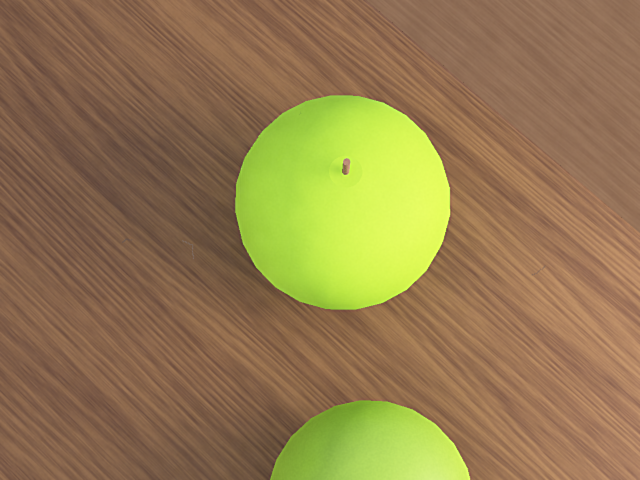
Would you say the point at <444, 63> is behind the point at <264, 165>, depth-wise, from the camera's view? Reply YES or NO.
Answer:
YES.
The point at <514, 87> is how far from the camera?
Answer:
112.0 cm.
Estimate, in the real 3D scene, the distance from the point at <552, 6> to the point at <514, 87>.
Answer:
9.8 cm.
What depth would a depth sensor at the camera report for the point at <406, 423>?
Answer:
37.7 cm.
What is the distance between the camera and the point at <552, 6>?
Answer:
114.4 cm.
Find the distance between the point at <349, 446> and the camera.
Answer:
36.8 cm.
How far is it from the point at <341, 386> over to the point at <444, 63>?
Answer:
73.9 cm.
